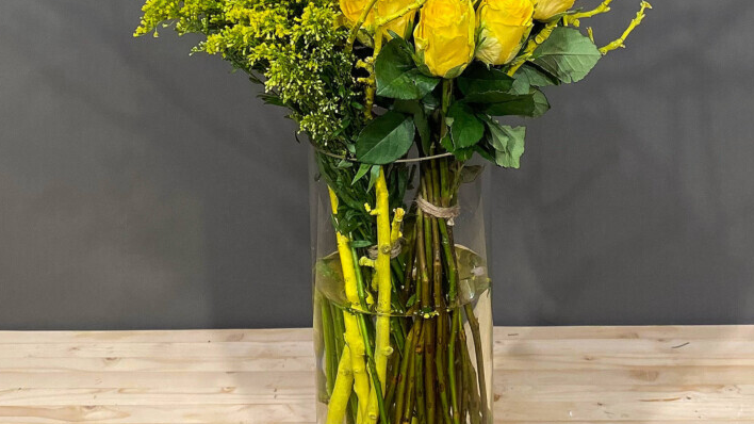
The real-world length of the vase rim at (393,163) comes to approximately 0.4 ft.
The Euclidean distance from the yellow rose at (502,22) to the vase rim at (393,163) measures 0.6 ft.
